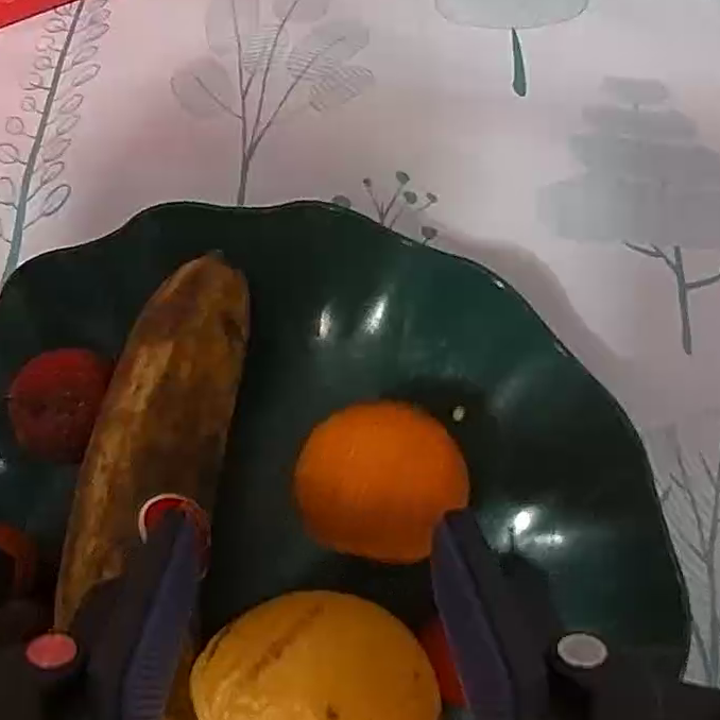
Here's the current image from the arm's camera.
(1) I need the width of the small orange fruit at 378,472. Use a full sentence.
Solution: The width of the small orange fruit at 378,472 is 0.038 m.
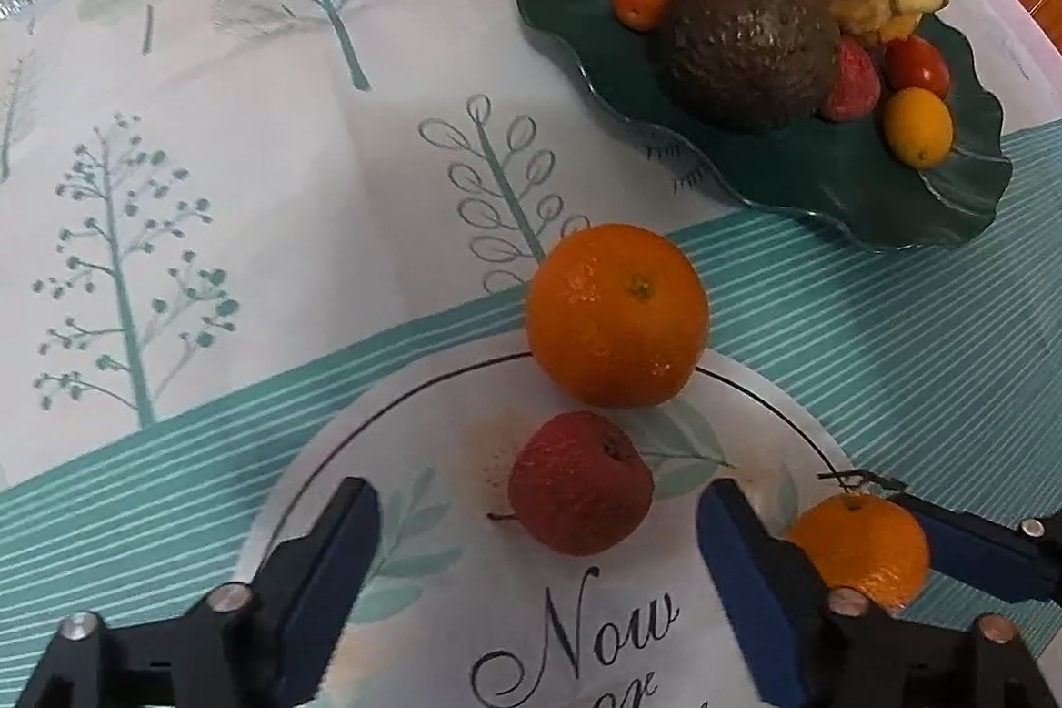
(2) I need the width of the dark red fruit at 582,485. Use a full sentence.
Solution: The width of the dark red fruit at 582,485 is 0.032 m.
